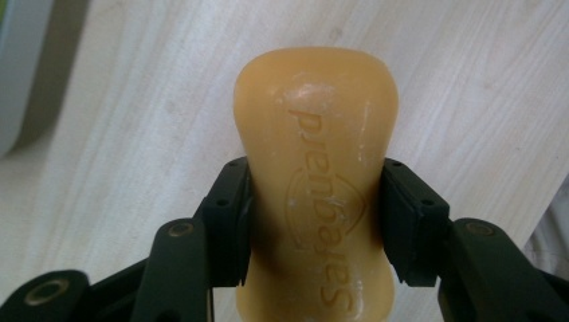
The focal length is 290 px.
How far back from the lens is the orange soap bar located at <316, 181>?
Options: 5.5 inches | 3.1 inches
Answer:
3.1 inches
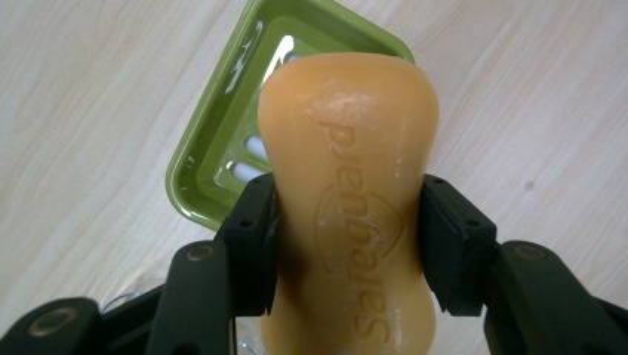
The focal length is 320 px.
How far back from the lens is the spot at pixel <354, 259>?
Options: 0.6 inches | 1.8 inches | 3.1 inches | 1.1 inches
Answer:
3.1 inches
